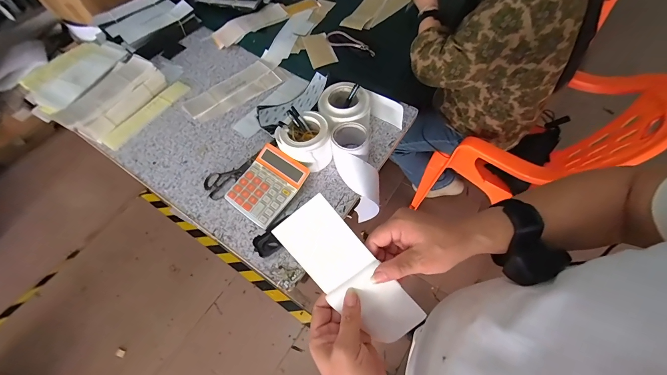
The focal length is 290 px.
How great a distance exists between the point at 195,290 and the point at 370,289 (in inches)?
47.30

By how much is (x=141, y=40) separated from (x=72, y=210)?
3.359 feet

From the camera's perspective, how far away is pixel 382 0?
1.068m

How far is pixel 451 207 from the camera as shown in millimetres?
1505

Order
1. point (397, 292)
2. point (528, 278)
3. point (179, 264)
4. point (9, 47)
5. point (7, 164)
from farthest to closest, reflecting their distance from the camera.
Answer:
point (7, 164) > point (9, 47) > point (179, 264) > point (397, 292) > point (528, 278)

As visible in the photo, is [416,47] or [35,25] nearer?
[416,47]

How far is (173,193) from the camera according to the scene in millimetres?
732

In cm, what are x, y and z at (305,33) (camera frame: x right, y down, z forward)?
(-9.2, -51.0, 96.4)

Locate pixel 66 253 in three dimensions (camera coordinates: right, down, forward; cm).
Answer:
(-129.1, 31.9, 140.7)

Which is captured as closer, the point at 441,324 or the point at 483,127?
the point at 441,324

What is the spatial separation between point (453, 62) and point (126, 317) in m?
1.573

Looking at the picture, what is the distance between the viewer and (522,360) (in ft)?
0.782

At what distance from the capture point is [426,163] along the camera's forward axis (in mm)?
1234

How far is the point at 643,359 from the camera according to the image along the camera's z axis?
17.2 cm

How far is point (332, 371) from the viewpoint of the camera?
30.3 centimetres

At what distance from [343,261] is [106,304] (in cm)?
143.4

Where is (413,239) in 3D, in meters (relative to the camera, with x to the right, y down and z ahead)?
(0.087, 0.057, 0.318)

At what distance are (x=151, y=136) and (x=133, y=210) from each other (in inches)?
31.90

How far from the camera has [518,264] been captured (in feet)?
1.018

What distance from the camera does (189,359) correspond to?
116.0cm

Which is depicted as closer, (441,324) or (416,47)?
(441,324)

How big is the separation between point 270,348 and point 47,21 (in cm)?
201.2

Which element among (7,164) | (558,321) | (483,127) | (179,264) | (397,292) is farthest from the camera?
(7,164)
